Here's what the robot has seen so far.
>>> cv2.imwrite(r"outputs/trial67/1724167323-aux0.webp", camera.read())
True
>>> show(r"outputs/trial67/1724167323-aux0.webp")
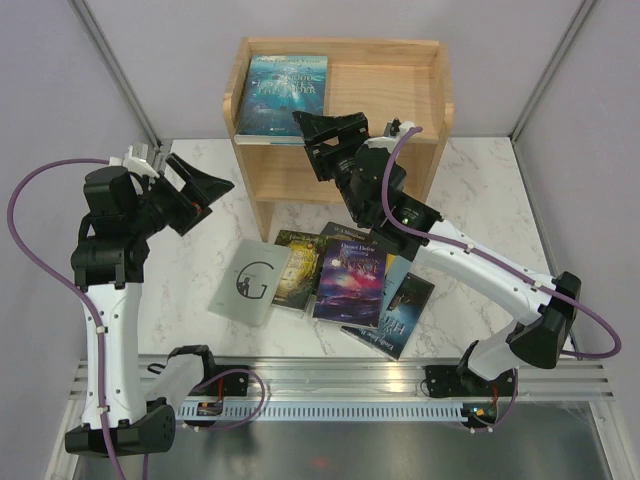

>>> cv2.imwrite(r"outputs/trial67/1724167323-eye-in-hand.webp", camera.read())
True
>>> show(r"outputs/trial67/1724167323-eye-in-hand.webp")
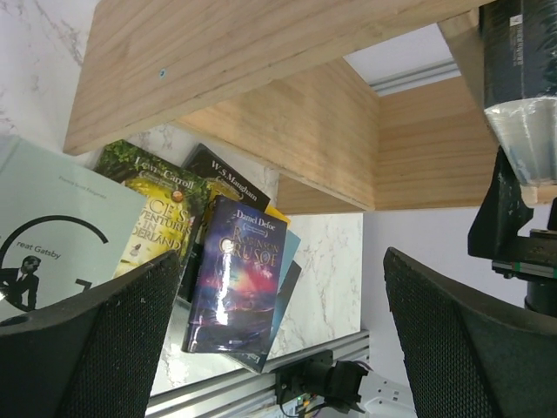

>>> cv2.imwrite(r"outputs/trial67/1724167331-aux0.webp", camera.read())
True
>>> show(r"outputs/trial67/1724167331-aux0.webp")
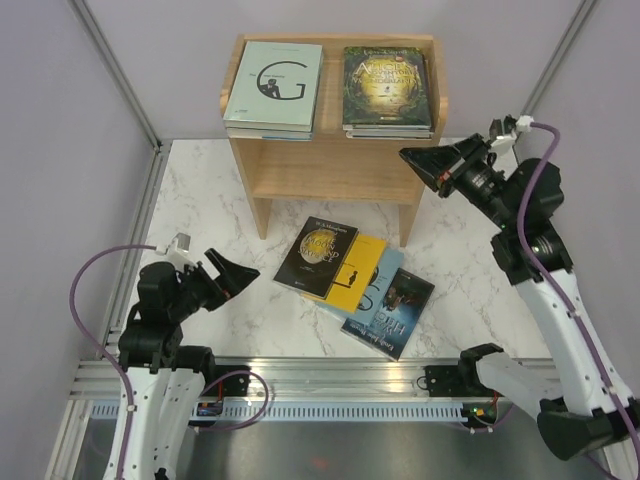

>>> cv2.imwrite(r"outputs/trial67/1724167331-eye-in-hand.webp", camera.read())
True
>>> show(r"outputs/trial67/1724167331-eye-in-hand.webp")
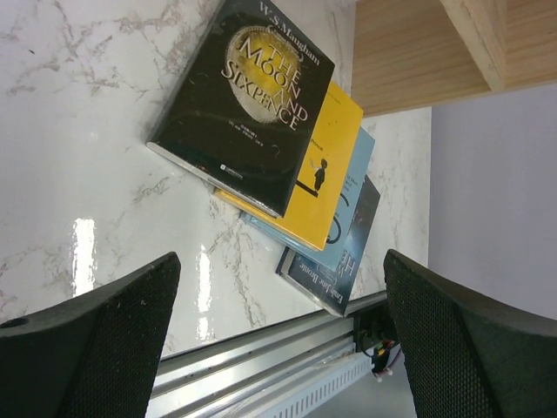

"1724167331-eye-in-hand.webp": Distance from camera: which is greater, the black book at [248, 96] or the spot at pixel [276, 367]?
the spot at pixel [276, 367]
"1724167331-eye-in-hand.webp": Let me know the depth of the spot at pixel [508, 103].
approximately 761 mm
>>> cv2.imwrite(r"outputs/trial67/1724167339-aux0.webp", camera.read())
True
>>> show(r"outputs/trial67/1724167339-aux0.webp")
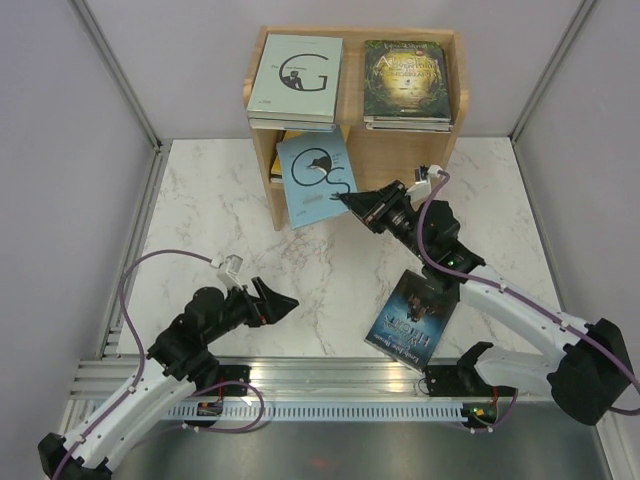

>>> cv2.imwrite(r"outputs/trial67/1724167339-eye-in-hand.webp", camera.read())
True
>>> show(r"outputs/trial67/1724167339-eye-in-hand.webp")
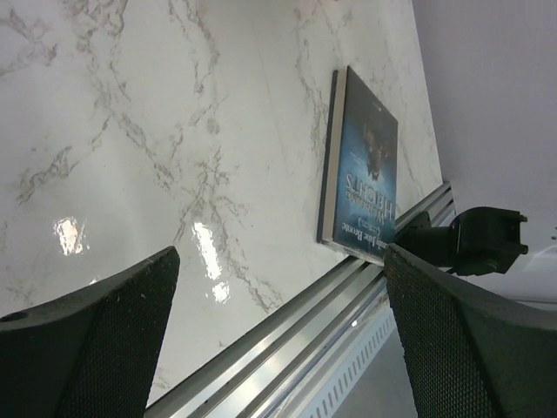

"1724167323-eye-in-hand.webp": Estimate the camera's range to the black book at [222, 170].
approximately 547 mm
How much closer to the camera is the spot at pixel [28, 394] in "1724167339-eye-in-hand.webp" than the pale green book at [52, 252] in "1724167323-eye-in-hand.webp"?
293 mm
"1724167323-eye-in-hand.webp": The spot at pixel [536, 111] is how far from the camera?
approximately 142 mm
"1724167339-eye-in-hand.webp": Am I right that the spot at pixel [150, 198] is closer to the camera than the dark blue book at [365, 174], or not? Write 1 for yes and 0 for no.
1
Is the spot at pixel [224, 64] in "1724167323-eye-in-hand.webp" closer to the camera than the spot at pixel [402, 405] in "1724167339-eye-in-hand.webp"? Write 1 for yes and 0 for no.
1
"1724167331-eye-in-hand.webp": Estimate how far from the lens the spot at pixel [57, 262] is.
approximately 247 mm
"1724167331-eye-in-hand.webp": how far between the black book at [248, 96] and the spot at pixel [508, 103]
approximately 696 mm
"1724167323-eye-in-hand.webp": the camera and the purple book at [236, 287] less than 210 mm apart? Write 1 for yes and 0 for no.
0
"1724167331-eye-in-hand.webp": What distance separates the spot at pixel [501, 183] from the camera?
approximately 768 mm
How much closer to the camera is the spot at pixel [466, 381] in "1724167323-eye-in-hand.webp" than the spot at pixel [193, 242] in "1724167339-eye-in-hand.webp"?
169 mm
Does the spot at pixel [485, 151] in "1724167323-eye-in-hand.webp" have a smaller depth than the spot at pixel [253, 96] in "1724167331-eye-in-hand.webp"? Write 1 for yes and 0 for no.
0
